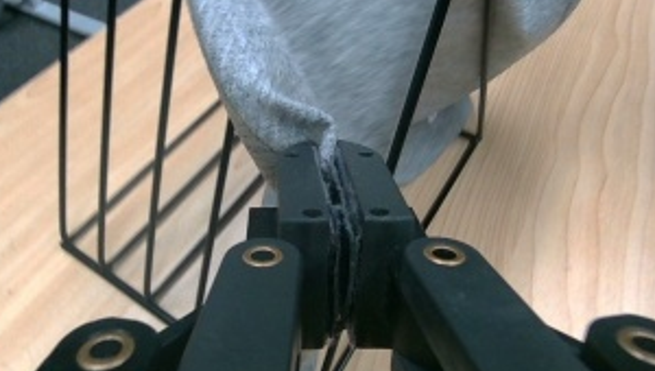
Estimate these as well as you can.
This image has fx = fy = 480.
Query: Where along the depth axis is the cloth at (341, 36), counting from the camera? Measure in cm. Tell me briefly.
Result: The depth is 17 centimetres.
Query: hey which is further back, point (555, 204) or point (84, 5)
Tell me briefly.
Result: I think point (84, 5).
Query: What depth would a depth sensor at the camera report for point (511, 256)? Measure in cm. Tell me briefly.
Result: Somewhere near 25 centimetres.
